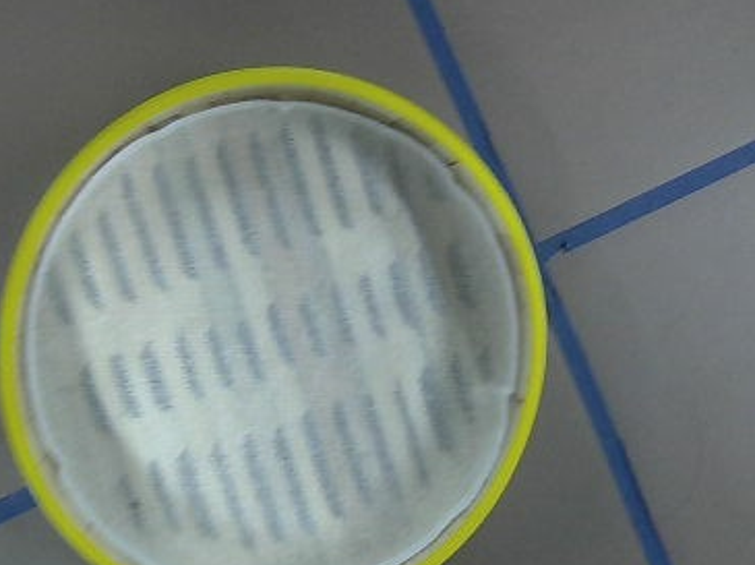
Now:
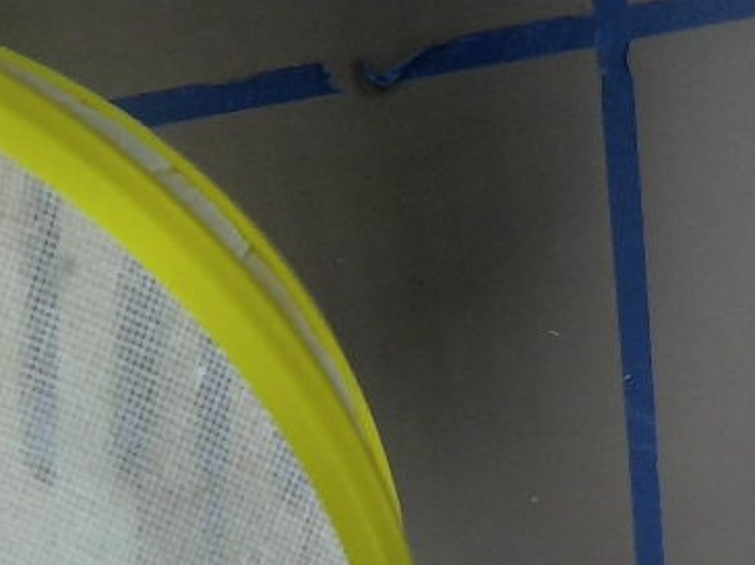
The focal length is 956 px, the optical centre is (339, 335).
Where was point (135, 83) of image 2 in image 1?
out of view
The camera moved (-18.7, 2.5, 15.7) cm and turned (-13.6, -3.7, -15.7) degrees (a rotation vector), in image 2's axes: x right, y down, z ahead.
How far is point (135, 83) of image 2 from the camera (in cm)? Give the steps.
In image 1: out of view, so can't triangulate
Depth by eye ≈ 28.8 cm
